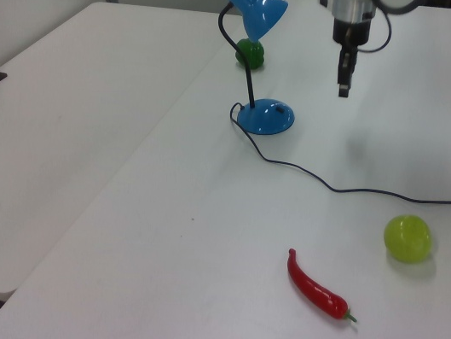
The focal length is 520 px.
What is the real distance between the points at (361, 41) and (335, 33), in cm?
5.6
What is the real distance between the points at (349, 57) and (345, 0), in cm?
11.9
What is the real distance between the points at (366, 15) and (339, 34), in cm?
6.6
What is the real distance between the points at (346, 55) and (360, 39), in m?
0.042
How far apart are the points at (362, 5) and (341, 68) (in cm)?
13.1
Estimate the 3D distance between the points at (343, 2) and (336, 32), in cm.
7.2
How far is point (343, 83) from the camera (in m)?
1.085
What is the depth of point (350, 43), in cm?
104.5
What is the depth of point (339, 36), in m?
1.048
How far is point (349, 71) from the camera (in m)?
1.050
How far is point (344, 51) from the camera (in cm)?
105.8
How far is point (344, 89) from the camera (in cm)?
111.1
